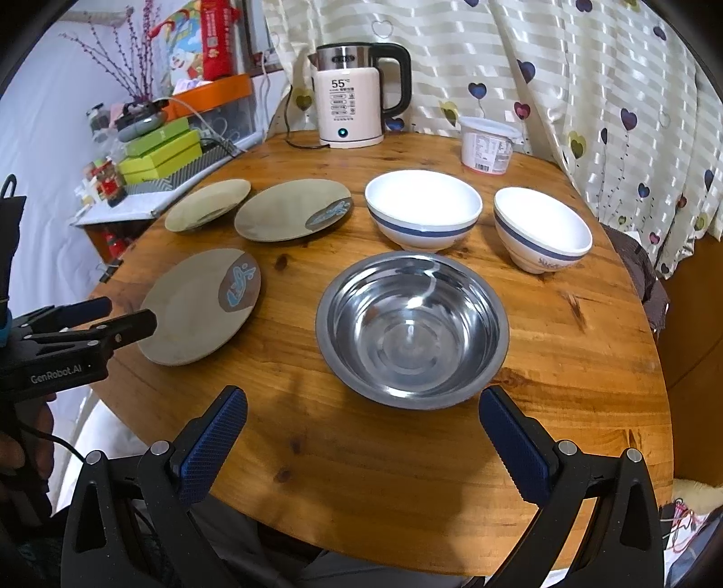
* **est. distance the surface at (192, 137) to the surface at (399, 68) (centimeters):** 52
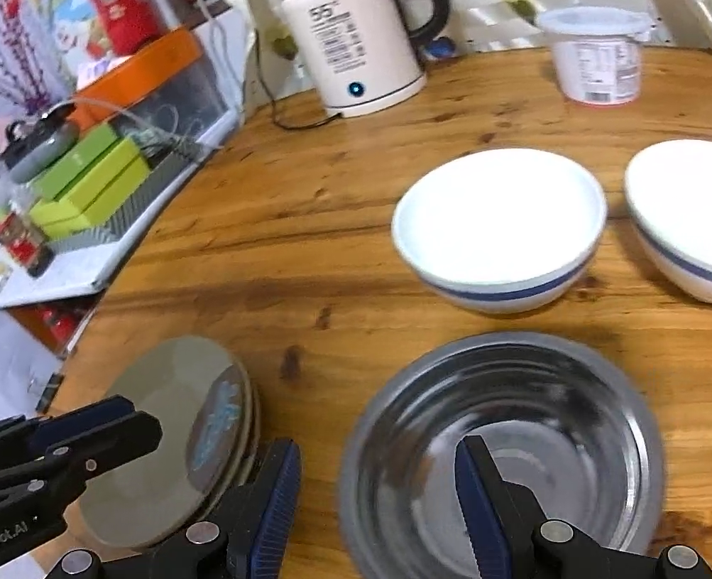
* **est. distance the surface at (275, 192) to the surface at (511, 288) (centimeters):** 33
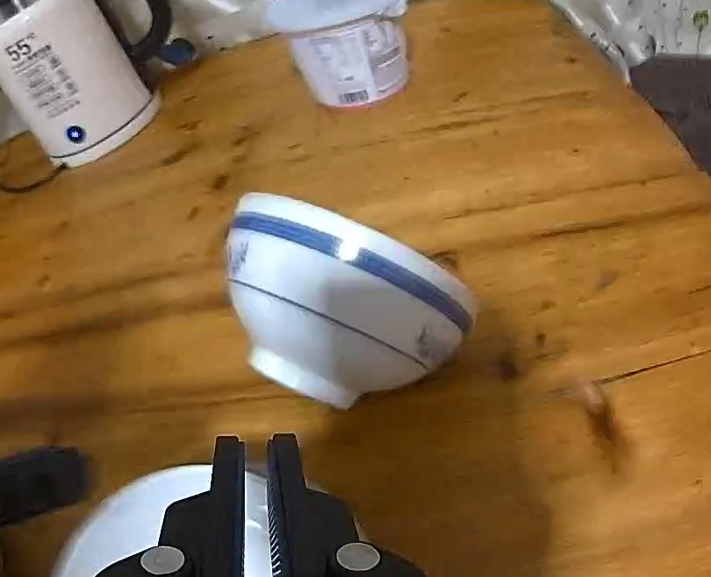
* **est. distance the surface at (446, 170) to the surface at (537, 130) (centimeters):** 8
